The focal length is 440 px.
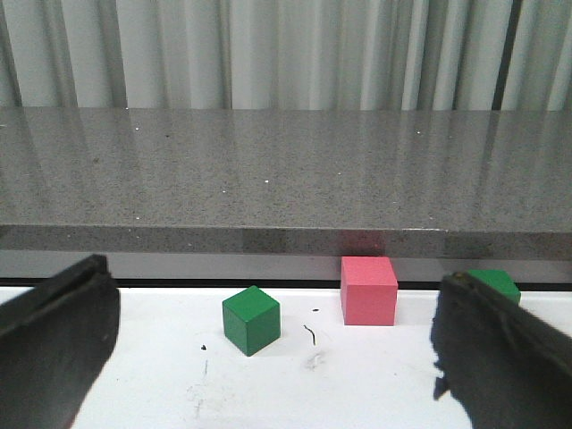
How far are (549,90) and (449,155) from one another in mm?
520

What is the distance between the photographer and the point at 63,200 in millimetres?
639

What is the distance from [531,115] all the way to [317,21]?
56.8cm

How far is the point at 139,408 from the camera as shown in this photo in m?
0.43

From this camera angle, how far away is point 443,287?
0.302ft

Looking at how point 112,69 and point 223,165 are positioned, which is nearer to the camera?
point 223,165

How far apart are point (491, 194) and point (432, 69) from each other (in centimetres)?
57.1

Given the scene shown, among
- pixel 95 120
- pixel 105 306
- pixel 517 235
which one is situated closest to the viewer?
pixel 105 306

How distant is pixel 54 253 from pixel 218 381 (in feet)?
0.98

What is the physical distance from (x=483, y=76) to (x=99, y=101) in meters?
0.99

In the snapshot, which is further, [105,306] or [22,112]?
[22,112]

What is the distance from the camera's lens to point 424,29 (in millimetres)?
1061

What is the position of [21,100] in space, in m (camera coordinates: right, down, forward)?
(-0.698, -0.248, 1.166)

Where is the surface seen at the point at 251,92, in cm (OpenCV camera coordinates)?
(-9.0, -26.1, 112.0)

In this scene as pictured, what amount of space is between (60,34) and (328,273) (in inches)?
37.81

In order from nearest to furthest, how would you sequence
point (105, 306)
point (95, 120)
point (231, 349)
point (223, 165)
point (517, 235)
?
1. point (105, 306)
2. point (231, 349)
3. point (517, 235)
4. point (223, 165)
5. point (95, 120)

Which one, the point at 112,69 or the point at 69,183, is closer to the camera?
the point at 69,183

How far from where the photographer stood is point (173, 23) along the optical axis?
42.47 inches

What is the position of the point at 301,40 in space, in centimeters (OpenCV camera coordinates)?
(3.7, -38.2, 109.2)

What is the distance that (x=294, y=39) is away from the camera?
1100 millimetres

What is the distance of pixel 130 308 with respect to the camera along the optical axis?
0.56 metres

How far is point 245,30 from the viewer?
1058 millimetres

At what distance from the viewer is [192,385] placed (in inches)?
17.84
